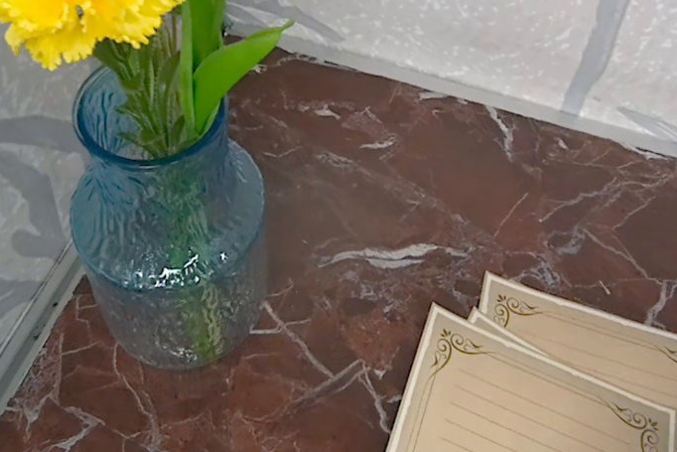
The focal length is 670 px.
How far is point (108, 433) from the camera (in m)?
0.441
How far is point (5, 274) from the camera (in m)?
0.502
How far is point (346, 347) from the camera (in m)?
0.490
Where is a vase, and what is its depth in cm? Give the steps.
Pixel: (166, 218)
Endpoints: (70, 218), (264, 218)
Apparent size = 264 - 70 = 194 px
Actual size ≈ 11.5 cm
Depth = focal length × actual size / apparent size = 670 × 11.5 / 194 = 39.7 cm
